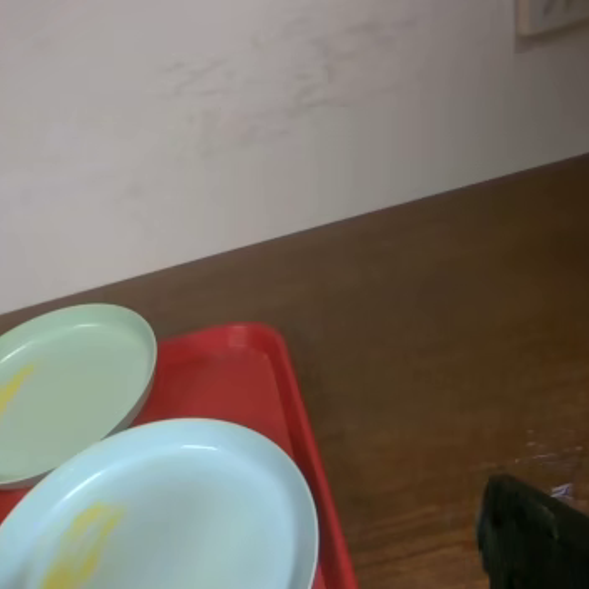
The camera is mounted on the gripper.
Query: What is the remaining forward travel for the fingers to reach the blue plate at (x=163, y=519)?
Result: 16.0 centimetres
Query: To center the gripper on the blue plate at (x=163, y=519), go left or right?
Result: left
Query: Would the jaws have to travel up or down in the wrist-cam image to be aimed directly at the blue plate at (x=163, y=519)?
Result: down
